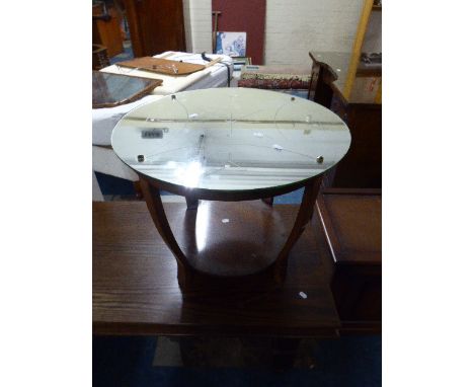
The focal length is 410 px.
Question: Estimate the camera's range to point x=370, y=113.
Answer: 159.1 cm

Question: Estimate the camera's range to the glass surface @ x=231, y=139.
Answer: 107.9 cm

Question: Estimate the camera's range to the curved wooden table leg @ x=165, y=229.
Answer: 108.7 cm

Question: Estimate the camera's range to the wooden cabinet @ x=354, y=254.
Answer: 112.3 cm

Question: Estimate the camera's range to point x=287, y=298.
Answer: 118.2 cm

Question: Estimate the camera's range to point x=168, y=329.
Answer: 112.2 cm

